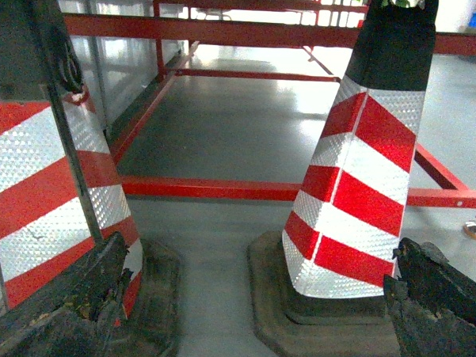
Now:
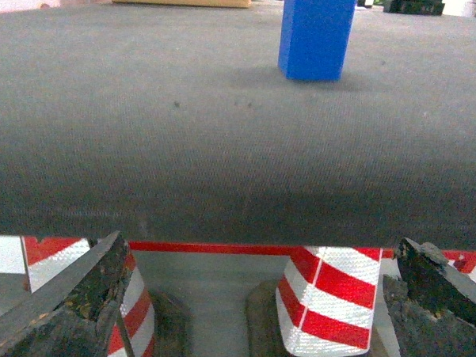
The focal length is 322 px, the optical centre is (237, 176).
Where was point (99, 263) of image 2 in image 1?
on the gripper
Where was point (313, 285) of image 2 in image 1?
[330, 203]
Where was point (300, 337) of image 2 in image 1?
[312, 272]
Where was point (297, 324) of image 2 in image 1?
[309, 257]
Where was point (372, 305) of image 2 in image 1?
[398, 232]
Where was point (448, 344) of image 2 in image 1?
on the gripper
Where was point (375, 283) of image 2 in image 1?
[404, 203]
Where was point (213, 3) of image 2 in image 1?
out of view
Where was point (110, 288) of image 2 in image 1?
on the gripper
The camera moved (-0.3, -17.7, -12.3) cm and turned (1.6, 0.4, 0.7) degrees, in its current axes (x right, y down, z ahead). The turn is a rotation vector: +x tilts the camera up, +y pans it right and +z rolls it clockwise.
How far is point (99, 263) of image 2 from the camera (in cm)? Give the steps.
Same point in image 1: it moves with the camera, so can't triangulate
Estimated depth ≈ 8.1 cm
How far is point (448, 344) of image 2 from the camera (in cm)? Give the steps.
Same point in image 1: it moves with the camera, so can't triangulate
Estimated depth ≈ 7.5 cm
